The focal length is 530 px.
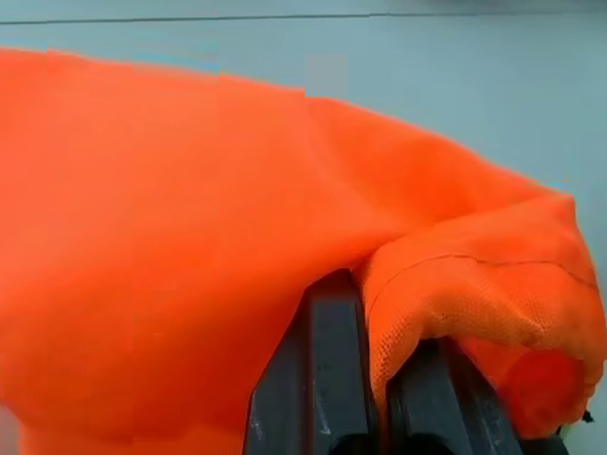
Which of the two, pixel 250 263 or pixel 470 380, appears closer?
pixel 470 380

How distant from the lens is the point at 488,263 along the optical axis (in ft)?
0.255

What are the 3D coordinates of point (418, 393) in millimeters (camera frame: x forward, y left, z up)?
(61, -13, -20)

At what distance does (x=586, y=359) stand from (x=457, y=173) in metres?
0.051

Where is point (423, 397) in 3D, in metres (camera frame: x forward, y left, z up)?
(0.061, -0.014, -0.020)

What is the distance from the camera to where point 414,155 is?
0.398ft

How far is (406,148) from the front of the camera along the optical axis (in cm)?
12.2

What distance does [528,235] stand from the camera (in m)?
0.086

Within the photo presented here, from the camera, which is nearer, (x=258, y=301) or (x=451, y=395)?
(x=451, y=395)

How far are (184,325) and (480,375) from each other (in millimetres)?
44

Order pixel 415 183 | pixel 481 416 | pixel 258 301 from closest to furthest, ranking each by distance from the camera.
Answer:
pixel 481 416 < pixel 258 301 < pixel 415 183

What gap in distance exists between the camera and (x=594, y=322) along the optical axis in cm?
8.2

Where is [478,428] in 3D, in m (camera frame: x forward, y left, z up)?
(0.060, -0.020, -0.023)

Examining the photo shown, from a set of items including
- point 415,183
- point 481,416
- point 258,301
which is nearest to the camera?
point 481,416

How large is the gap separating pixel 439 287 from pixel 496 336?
10 millimetres

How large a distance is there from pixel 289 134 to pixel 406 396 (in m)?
0.066

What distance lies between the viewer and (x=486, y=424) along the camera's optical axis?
0.199 feet

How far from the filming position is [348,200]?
0.316 ft

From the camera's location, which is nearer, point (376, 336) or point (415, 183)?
point (376, 336)

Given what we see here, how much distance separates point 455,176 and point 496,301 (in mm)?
53

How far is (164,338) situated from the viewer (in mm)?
82

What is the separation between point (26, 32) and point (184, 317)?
212 mm

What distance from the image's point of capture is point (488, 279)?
75mm
